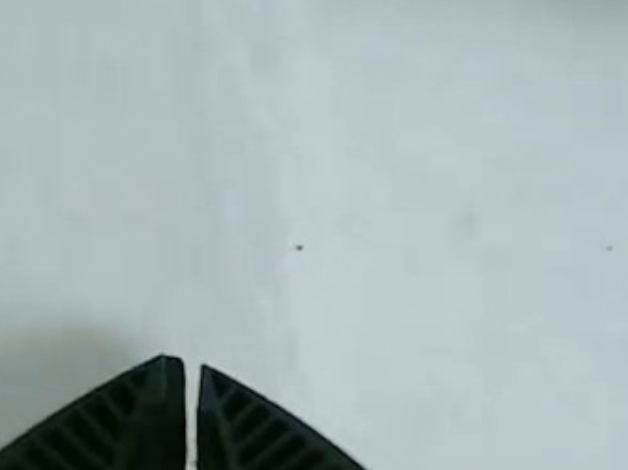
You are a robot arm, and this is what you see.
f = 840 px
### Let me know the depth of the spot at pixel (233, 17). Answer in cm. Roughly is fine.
14 cm

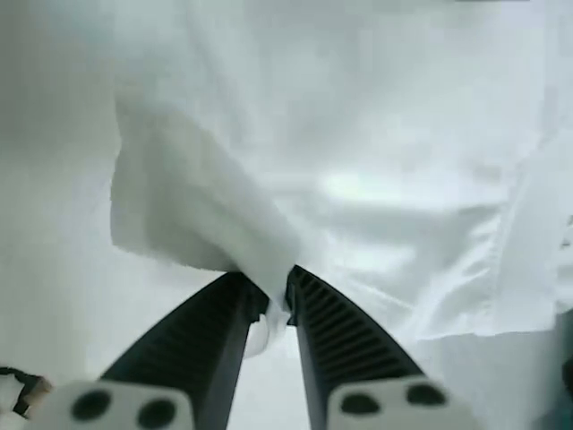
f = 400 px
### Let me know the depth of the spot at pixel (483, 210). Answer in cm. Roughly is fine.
16 cm

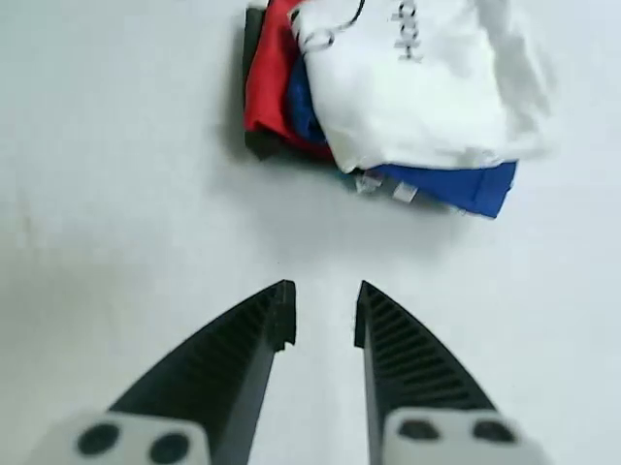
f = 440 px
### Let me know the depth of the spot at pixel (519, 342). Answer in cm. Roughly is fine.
31 cm

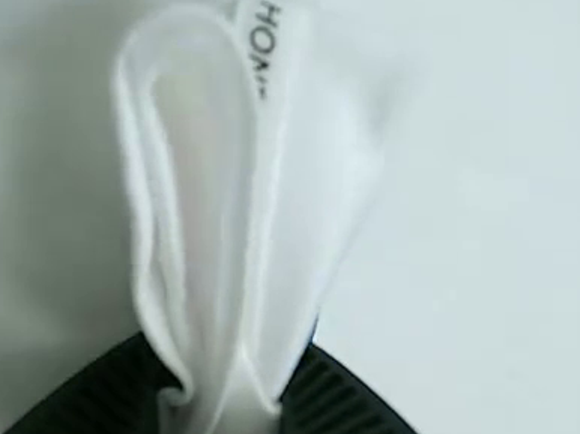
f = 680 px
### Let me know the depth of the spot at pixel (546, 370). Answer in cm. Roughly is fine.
29 cm

